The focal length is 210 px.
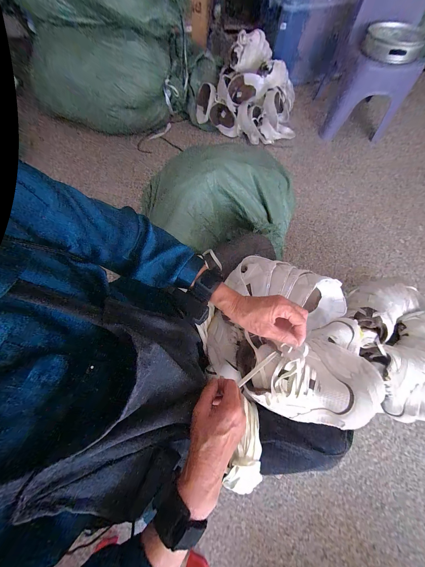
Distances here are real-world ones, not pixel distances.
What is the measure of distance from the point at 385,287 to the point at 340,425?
0.54m

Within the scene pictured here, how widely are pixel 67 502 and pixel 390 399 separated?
76.4 centimetres

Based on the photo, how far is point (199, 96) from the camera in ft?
4.18

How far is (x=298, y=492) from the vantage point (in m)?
0.69

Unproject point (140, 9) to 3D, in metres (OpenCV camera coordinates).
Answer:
(-0.361, -1.368, 1.031)

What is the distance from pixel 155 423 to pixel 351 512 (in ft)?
2.87

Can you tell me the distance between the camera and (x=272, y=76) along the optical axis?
3.670 ft

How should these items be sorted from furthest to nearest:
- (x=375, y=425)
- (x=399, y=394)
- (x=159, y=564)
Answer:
(x=375, y=425), (x=399, y=394), (x=159, y=564)

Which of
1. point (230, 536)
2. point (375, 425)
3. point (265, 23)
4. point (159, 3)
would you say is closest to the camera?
point (230, 536)

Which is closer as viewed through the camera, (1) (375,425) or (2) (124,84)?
(1) (375,425)

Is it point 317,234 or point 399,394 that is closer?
point 399,394

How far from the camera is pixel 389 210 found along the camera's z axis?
40.54 inches

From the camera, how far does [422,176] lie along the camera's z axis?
3.624 feet

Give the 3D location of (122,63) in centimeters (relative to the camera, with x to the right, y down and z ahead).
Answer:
(-46.3, -113.0, 105.7)

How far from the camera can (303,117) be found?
1218 mm

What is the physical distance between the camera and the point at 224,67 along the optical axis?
3.916ft

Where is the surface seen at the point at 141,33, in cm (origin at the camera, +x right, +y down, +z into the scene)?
(-35.6, -124.5, 102.7)

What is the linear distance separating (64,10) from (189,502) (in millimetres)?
1881

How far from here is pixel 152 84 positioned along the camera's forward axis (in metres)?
1.14

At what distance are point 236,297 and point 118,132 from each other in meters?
1.40

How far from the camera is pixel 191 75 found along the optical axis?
4.125 feet

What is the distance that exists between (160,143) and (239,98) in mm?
514
